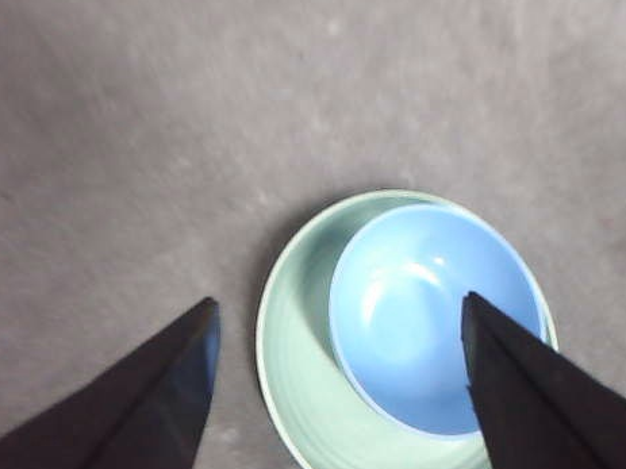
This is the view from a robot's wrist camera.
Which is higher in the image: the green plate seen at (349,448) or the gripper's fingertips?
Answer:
the gripper's fingertips
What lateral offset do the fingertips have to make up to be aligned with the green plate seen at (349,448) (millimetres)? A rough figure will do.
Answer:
right 3
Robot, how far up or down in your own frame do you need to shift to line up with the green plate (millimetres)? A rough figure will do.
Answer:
down 219
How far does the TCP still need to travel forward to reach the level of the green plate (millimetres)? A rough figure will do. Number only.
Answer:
183
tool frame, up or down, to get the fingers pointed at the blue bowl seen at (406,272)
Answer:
down
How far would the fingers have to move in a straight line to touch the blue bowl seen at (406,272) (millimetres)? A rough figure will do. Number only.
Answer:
309
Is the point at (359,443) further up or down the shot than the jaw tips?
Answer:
down
